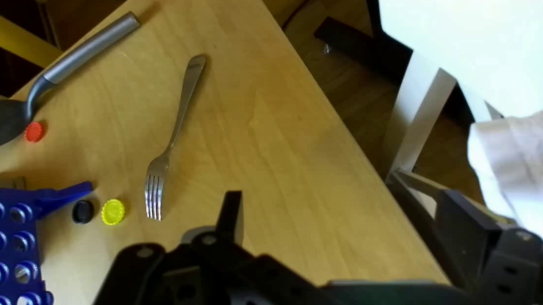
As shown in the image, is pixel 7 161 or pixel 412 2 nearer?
pixel 412 2

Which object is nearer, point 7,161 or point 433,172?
point 7,161

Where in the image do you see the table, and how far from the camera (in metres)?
(252,120), 0.414 metres

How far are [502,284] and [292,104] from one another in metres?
0.33

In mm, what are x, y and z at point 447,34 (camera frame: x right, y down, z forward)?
(122, -82, 250)

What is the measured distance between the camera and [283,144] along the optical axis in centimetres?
39.3

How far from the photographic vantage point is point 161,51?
492 mm

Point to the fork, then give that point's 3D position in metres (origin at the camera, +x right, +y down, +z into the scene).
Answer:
[175,131], at (-0.119, -0.026, 0.447)

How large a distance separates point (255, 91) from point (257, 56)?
4.3 cm

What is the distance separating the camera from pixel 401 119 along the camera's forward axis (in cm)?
41.3

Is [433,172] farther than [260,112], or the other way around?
[433,172]

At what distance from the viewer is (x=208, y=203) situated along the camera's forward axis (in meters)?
0.41

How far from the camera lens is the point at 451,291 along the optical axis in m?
0.09

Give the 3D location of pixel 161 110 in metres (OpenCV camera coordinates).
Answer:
(-0.142, -0.054, 0.468)

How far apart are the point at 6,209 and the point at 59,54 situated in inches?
28.84

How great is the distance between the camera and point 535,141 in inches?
6.75

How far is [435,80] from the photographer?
0.32 metres

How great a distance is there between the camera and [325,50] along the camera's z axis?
52.98 inches

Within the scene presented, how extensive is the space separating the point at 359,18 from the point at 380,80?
0.882ft
